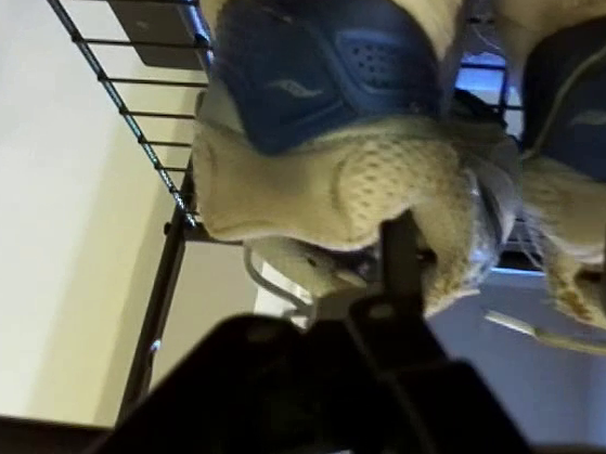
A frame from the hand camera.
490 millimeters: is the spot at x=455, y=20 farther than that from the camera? No
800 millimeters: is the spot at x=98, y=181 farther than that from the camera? Yes
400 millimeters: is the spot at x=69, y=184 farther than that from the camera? Yes
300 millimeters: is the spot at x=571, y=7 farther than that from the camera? No
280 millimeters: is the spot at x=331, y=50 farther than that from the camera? No
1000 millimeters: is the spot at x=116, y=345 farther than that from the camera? Yes
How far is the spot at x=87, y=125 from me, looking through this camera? 1045 millimeters
